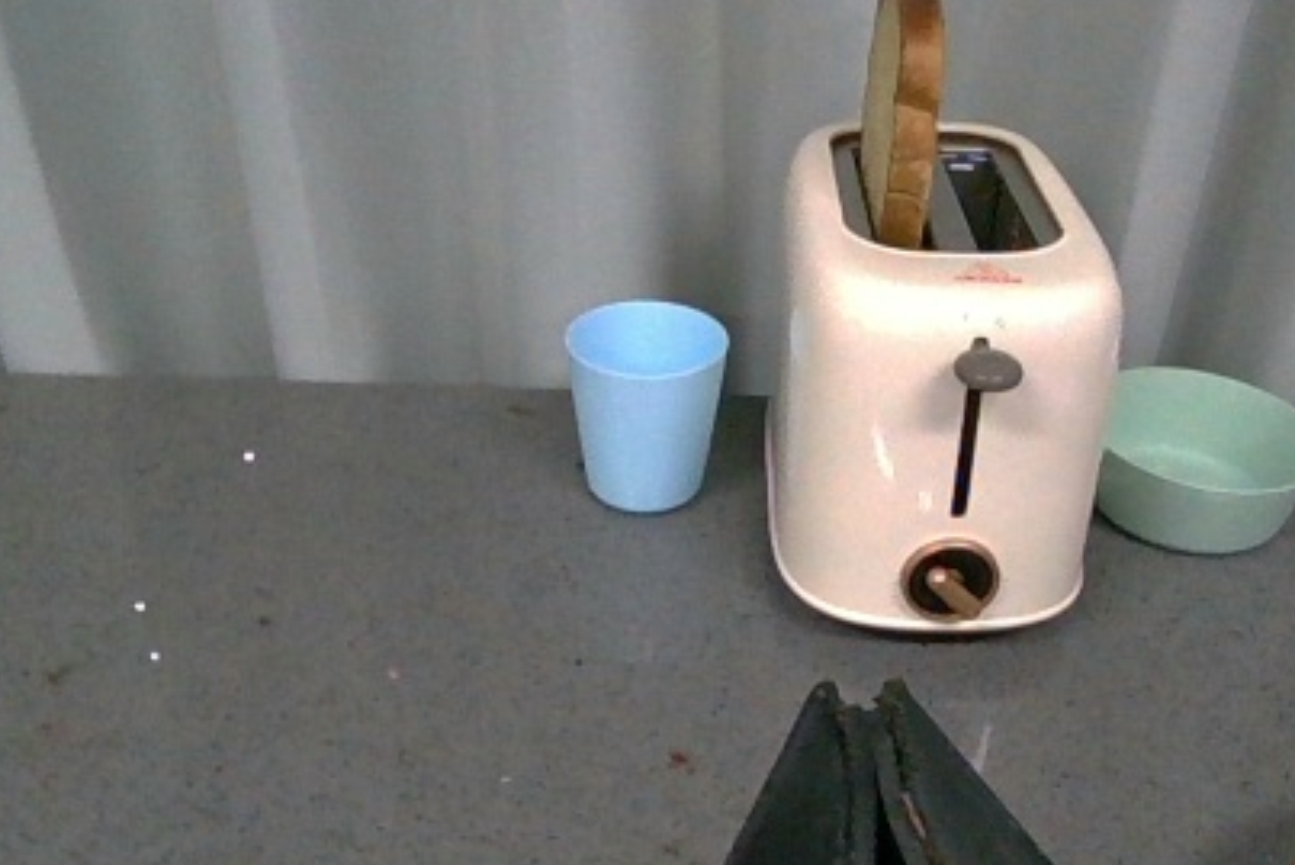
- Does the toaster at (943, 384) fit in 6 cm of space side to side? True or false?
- False
